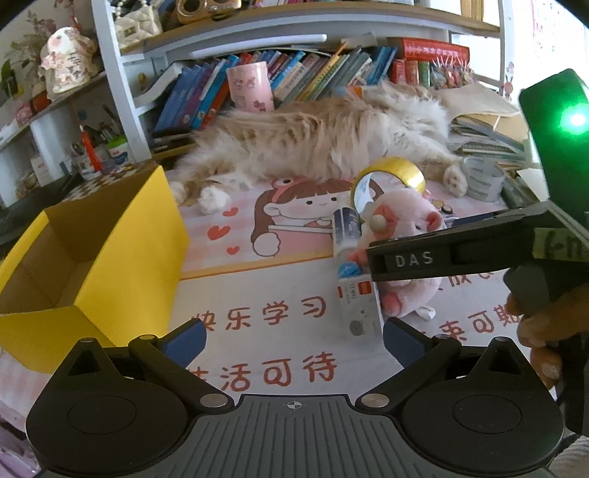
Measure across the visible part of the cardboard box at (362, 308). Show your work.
Actual size ≈ 3.0 cm
Edge pixels: (342, 312), (379, 305)
Apparent size = sqrt((379 - 342)^2 + (312 - 305)^2) = 38 px
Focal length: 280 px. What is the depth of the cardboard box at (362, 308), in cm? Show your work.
Distance = focal length * actual size / apparent size = 280 * 3.0 / 38 = 22.1 cm
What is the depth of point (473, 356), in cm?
7.5
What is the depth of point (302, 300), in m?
0.266
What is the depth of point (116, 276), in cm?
18.2
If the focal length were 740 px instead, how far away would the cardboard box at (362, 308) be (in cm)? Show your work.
Distance = focal length * actual size / apparent size = 740 * 3.0 / 38 = 58.4 cm
